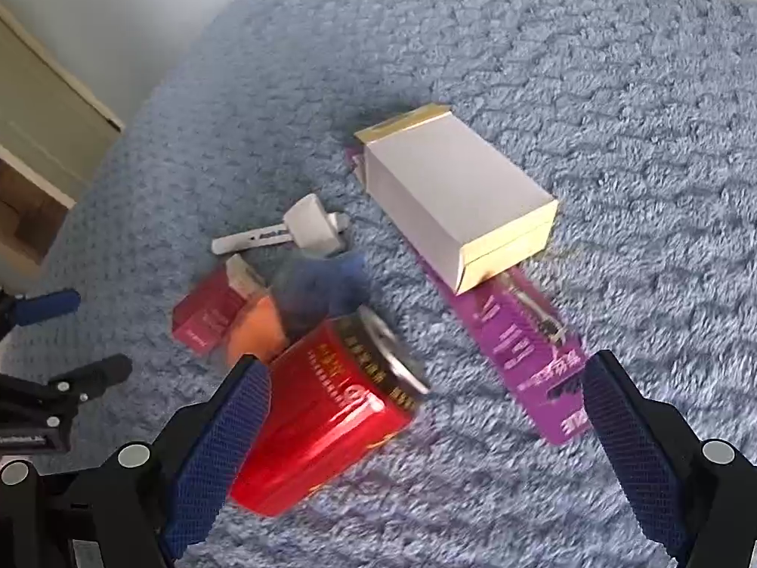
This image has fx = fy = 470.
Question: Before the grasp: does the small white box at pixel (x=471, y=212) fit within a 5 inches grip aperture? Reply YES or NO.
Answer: YES

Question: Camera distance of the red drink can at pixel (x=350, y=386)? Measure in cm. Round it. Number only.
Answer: 18

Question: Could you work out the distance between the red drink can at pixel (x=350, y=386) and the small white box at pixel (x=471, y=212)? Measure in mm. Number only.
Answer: 97

